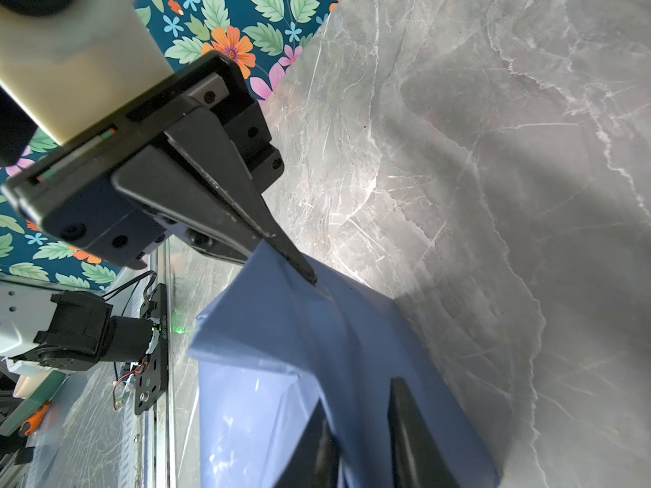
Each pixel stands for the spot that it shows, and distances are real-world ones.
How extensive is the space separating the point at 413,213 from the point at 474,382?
0.463 feet

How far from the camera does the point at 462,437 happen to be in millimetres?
155

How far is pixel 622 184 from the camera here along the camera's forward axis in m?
0.153

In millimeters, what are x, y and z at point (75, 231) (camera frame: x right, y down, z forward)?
(-94, -5, 119)

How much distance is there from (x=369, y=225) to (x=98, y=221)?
0.214 meters

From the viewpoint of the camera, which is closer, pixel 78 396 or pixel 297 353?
pixel 297 353

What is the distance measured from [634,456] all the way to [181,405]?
466 millimetres

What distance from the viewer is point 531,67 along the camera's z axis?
0.218 meters

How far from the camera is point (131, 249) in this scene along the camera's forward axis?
15.3 cm

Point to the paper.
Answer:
[293, 330]

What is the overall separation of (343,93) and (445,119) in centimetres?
18.6

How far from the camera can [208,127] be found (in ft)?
0.398

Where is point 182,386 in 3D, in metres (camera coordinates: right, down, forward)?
(-0.195, 0.187, 0.421)

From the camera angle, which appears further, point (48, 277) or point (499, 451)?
point (48, 277)

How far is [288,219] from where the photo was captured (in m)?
0.385

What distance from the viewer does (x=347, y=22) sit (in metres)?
0.458

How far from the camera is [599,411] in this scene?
13.4 centimetres

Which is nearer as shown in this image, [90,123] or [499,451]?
[90,123]
